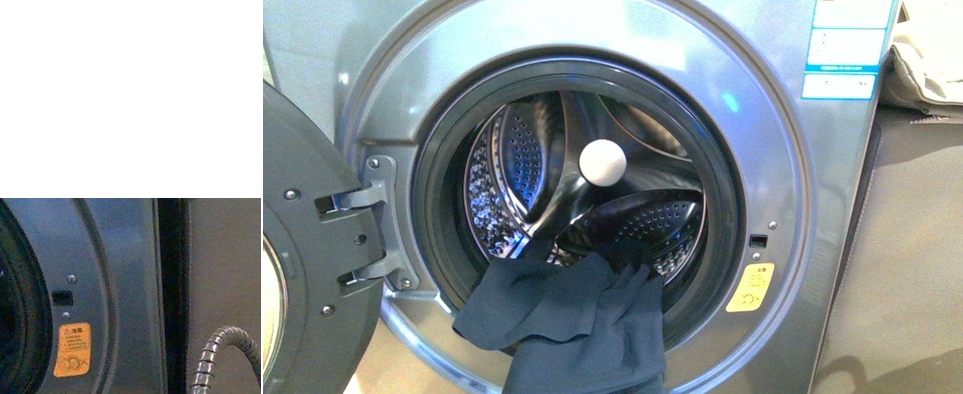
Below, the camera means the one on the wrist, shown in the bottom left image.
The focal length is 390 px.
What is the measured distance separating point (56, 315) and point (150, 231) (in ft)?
0.401

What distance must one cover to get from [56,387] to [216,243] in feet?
0.727

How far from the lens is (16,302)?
38.1 cm

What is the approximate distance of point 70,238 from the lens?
1.109 ft

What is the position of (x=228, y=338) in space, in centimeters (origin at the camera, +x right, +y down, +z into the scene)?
(5.5, 2.4, 21.1)

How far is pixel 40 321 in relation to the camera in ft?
1.263

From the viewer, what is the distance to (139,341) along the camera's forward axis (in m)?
0.373

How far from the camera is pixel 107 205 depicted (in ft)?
1.048

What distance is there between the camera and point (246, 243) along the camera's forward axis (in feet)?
1.101

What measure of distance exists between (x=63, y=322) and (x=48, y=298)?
25 mm

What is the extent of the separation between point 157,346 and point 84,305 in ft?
0.262

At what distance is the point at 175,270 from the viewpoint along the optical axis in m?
0.376

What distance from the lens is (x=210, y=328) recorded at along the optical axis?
379mm

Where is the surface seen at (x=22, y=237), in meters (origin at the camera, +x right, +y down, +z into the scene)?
(-0.091, -0.049, 0.348)

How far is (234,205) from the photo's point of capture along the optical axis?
1.066ft

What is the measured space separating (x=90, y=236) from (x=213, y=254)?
108 mm

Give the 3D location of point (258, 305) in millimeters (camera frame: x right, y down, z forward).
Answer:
(121, 9, 358)

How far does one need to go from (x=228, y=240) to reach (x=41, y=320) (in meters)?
0.191
